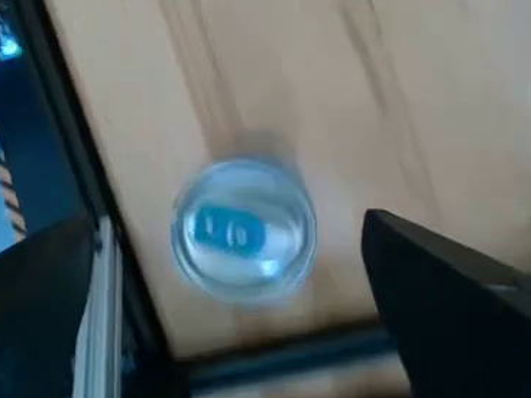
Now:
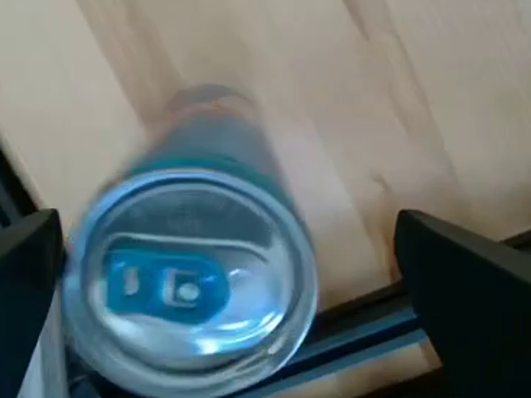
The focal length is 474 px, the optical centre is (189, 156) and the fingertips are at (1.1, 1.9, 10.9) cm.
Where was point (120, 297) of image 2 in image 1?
[202, 232]
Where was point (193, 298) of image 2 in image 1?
[242, 242]
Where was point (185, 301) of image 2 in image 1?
[238, 242]
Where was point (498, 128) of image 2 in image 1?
[483, 197]
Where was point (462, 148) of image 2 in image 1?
[454, 210]
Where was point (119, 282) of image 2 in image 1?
[202, 224]
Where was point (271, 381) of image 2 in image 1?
[278, 373]
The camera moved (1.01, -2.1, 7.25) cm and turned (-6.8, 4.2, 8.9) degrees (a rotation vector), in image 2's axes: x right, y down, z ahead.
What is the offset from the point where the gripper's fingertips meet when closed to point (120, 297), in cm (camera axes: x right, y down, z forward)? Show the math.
Match in image 1: (202, 232)
Lens distortion: small
With the camera's turn undone = (202, 232) rotated by (6.8, -4.2, -8.9) degrees = (175, 175)
Shift in y = 175 − 297 = -122 px
Pixels from centre = 175 − 156 = 19 px
Depth = (focal length × move down − pixels from centre × move ahead) ÷ shift = (474 × (-2.1) − 19 × 7.25) ÷ (-122) = (-995.4 − 137.75) ÷ (-122) = -1133.15 ÷ (-122) = 9.3 cm
Right of the camera = (x − centre x) × depth ÷ focal length = (120 − 189) × 9.3 ÷ 474 = -1.4 cm
Down from the camera = (y − centre y) × depth ÷ focal length = (297 − 156) × 9.3 ÷ 474 = 2.8 cm
Offset = (right, down, depth) − fingertips = (-1.4, 2.8, 9.3) − (1.1, 1.9, 10.9) = (-2.5, 0.9, -1.6) cm
Would the fingertips close on that exact spot? maybe
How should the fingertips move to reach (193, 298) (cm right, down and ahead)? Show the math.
Match in image 1: (242, 242)
Lens distortion: small
With the camera's turn undone = (242, 242) rotated by (6.8, -4.2, -8.9) degrees = (215, 178)
Shift in y = 178 − 298 = -120 px
Pixels from centre = 178 − 156 = 22 px
Depth = (focal length × move down − pixels from centre × move ahead) ÷ shift = (474 × (-2.1) − 22 × 7.25) ÷ (-120) = (-995.4 − 159.5) ÷ (-120) = -1154.9 ÷ (-120) = 9.6 cm
Right of the camera = (x − centre x) × depth ÷ focal length = (193 − 189) × 9.6 ÷ 474 = 0.1 cm
Down from the camera = (y − centre y) × depth ÷ focal length = (298 − 156) × 9.6 ÷ 474 = 2.9 cm
Offset = (right, down, depth) − fingertips = (0.1, 2.9, 9.6) − (1.1, 1.9, 10.9) = (-1.0, 1.0, -1.3) cm
Would the fingertips close on that exact spot? yes
